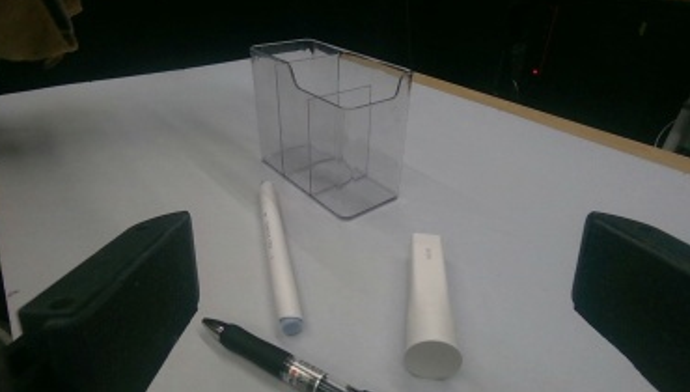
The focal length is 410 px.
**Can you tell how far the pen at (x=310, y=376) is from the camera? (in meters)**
The pen at (x=310, y=376) sits about 0.180 m away.

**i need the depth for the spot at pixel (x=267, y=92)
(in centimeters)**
32.1 cm.

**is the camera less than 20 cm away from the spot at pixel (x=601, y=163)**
no

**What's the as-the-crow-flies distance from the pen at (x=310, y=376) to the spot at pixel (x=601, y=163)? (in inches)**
Around 13.9 in, point to point.

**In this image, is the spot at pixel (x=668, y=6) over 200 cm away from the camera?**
no

